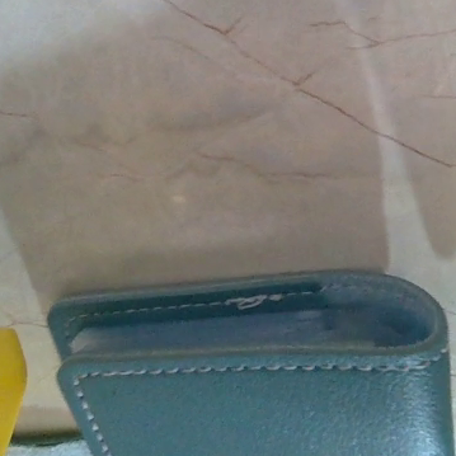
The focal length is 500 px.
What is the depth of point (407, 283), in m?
0.09
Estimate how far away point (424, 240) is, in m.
0.09
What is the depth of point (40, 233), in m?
0.10
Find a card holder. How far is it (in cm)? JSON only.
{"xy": [318, 368], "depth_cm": 8.3}
